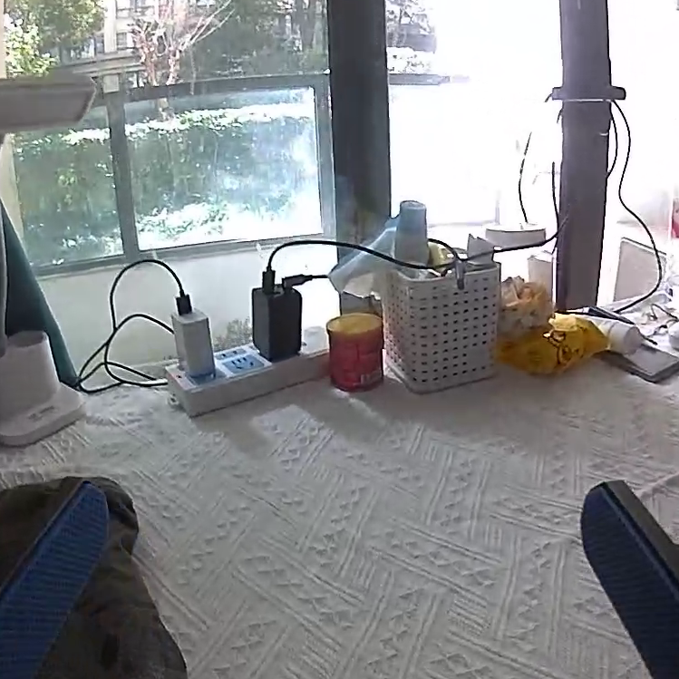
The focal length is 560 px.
Q1. What's the biggest dimension of the red can? Report lengths in millimetres.
A1. roughly 77 millimetres

Q2. Before I do anything, I need to know how wide the red can is. Report lengths in millimetres.
A2. roughly 53 millimetres

Q3. Estimate the distance that separates the white desk lamp at (14, 377) and the white textured cloth at (421, 586). Report lengths in millimetres.
A3. roughly 415 millimetres

Q4. What distance separates the yellow bag from the camera? Report lengths in millimetres.
A4. roughly 536 millimetres

Q5. What is the distance between the white basket at (441, 314) and the red can at (355, 352), measured point to point? Report lengths in millimetres.
A5. roughly 91 millimetres

